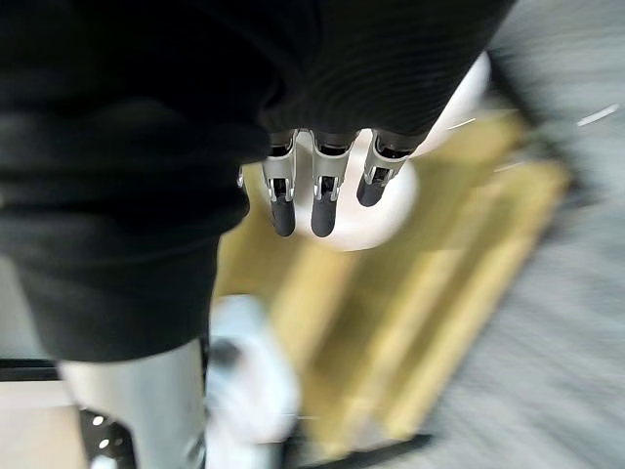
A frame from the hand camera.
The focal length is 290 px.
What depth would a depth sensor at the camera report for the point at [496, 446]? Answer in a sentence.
The scene depth at the point at [496, 446] is 520mm.

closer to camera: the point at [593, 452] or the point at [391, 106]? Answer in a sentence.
Between the point at [593, 452] and the point at [391, 106], the one closer to the camera is the point at [391, 106].

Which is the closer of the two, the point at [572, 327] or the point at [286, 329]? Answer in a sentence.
Of the point at [286, 329] and the point at [572, 327], the one nearer the lens is the point at [286, 329].

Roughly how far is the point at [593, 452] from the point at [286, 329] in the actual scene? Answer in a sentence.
The segment joining the point at [593, 452] and the point at [286, 329] has a length of 499mm.

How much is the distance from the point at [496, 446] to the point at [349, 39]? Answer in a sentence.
The vector from the point at [496, 446] to the point at [349, 39] has a length of 697mm.

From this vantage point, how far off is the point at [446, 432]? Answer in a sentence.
Relative to the camera, the point at [446, 432] sits at a depth of 590mm.

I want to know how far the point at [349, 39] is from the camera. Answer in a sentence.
From where the picture was taken, the point at [349, 39] is about 49mm away.

